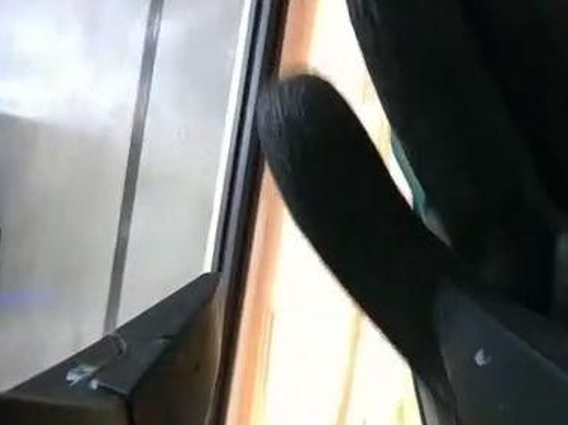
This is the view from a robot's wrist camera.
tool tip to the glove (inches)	2.5
